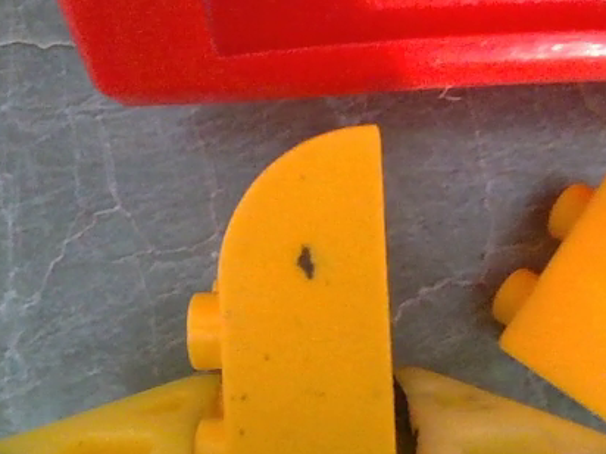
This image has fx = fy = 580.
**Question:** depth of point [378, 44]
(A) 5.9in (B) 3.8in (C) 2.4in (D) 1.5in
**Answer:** (C)

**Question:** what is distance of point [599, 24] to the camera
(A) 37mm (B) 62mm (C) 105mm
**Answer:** (B)

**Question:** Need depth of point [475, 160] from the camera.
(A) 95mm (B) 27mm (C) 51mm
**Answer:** (A)

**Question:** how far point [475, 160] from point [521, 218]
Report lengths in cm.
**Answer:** 1.2cm

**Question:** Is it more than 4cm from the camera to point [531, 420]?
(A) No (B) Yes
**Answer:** (B)

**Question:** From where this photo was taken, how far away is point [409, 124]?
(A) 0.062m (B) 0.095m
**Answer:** (B)

